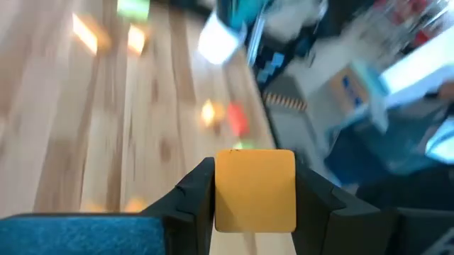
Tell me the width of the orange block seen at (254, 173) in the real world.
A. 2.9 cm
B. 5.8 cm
A. 2.9 cm
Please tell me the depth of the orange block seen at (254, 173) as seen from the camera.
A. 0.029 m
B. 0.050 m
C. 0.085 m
C. 0.085 m
